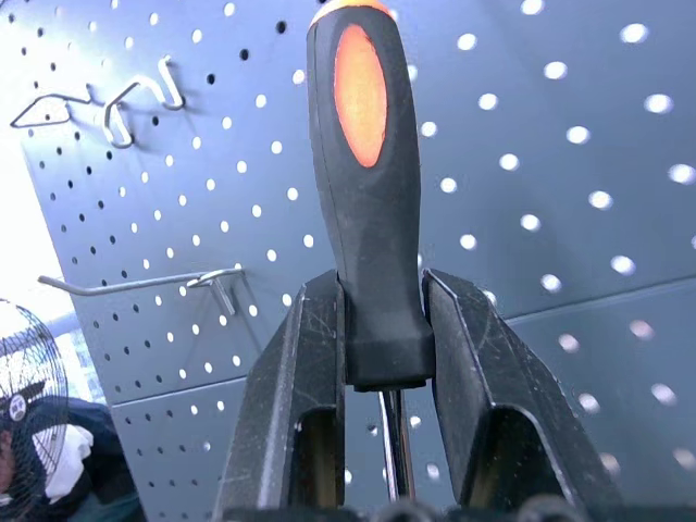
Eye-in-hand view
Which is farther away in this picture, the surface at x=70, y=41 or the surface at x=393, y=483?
The surface at x=70, y=41.
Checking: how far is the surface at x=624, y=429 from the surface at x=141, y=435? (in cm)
32.8 centimeters.
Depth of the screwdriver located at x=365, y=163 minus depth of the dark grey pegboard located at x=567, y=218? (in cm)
-8.3 centimeters.
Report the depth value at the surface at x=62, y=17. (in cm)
30.2 centimeters.
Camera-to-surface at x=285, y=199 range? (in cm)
23.5 centimeters.
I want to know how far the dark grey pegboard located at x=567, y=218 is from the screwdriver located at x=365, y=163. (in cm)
11.9 centimeters.
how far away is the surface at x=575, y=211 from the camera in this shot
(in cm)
17.1 centimeters.
